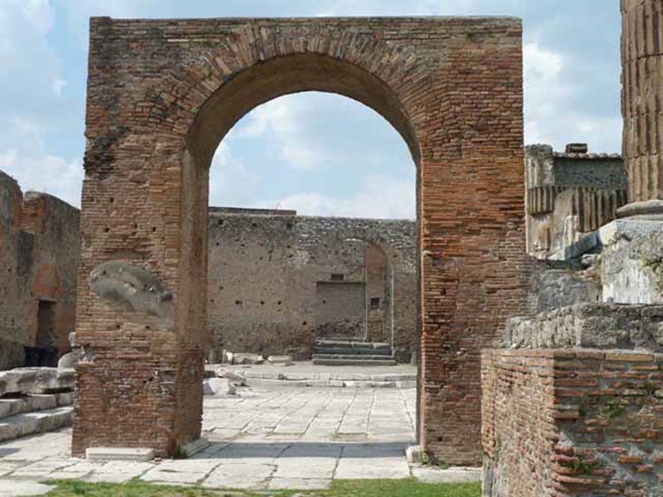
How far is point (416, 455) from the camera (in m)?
8.750
